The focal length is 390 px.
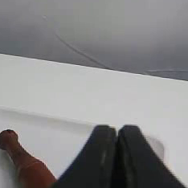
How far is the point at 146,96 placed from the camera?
65.7cm

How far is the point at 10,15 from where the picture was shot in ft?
2.653

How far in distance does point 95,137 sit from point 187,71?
728mm

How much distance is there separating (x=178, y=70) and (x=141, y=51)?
86 millimetres

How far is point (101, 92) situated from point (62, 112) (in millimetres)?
95

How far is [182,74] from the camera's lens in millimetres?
811

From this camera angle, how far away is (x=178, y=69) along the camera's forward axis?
0.808 meters

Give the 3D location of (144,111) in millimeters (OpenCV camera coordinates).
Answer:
(77, 26, 610)

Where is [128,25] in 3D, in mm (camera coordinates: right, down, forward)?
(70, -138, 783)

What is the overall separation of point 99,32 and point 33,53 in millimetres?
149

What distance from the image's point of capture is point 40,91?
2.089 feet

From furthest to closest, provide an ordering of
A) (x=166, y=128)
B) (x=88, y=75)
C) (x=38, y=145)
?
(x=88, y=75) > (x=166, y=128) > (x=38, y=145)

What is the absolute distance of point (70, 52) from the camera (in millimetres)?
824

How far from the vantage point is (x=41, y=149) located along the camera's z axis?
1.635ft

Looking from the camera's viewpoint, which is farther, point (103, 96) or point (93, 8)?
point (93, 8)

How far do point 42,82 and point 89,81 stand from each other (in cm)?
7.9

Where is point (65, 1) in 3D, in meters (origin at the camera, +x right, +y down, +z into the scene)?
(-0.057, -0.184, 0.781)

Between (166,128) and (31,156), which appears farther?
(166,128)

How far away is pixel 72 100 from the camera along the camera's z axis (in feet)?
2.032

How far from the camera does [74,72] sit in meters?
0.711

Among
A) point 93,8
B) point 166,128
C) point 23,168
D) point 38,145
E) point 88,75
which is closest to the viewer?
point 23,168

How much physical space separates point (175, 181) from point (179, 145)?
463mm

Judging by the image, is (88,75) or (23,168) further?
(88,75)
